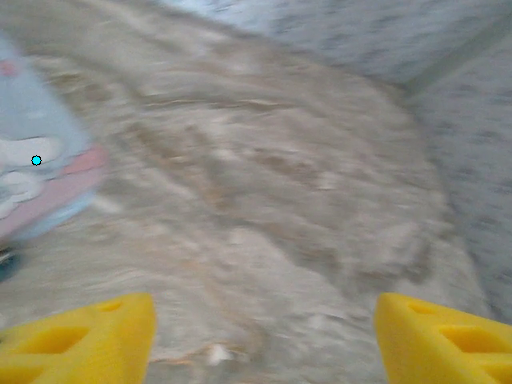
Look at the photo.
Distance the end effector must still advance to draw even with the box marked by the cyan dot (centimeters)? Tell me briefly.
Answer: 12.1 cm more.
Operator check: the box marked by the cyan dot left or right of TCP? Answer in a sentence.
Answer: For the box marked by the cyan dot, it's left.
